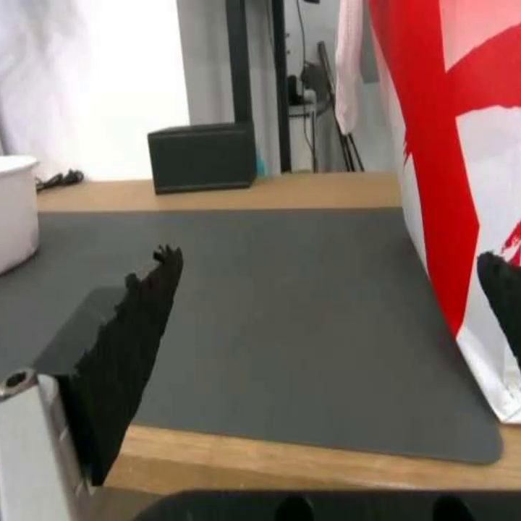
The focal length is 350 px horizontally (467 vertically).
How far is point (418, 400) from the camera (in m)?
0.235
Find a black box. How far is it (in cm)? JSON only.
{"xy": [200, 156], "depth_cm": 72.1}
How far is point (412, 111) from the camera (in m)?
0.238
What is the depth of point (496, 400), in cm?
21.8
